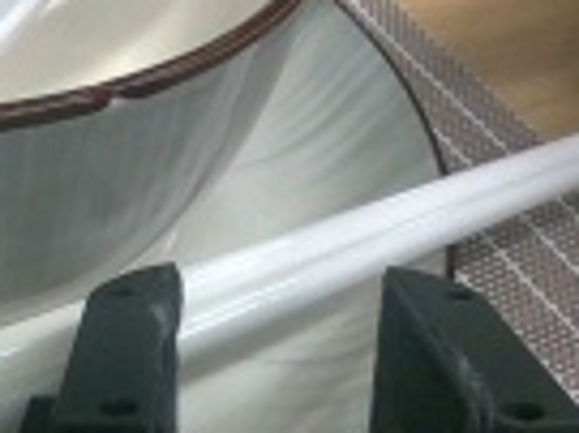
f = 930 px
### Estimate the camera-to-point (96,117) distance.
roughly 8 centimeters

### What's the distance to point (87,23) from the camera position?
roughly 14 centimeters

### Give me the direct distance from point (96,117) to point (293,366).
roughly 6 centimeters

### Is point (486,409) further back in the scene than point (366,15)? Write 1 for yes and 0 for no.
0

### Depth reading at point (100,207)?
roughly 9 centimeters

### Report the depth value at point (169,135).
roughly 9 centimeters

